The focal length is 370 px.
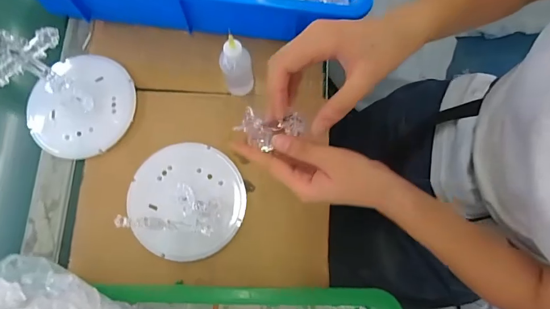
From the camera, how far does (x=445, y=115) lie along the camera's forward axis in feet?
1.628

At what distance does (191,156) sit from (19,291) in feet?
0.692

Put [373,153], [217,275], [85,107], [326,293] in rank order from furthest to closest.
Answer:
1. [373,153]
2. [85,107]
3. [217,275]
4. [326,293]

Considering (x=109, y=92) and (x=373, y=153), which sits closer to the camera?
(x=109, y=92)

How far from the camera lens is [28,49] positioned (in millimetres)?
371

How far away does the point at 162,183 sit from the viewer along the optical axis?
1.383 feet

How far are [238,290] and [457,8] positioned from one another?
311 millimetres

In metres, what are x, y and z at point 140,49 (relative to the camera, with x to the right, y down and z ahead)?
(-0.169, -0.132, 0.464)

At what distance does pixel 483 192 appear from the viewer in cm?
42.8

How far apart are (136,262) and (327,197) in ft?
0.737

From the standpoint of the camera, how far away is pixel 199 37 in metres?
0.469

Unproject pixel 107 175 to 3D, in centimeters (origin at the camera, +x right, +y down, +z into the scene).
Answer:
(-19.2, 2.4, 42.3)

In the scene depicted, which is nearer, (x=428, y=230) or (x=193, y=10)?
(x=428, y=230)

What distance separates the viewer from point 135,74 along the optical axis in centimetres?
45.6

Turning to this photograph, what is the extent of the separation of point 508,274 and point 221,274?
27.8cm

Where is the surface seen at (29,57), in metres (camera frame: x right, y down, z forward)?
(-0.249, -0.099, 0.375)

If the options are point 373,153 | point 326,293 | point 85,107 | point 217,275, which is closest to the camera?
point 326,293

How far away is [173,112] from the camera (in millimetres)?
447

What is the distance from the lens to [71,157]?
431mm

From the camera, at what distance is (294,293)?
318 millimetres

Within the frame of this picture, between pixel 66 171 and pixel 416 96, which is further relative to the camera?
pixel 416 96

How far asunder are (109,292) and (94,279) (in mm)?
71

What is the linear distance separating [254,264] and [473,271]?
0.707 ft
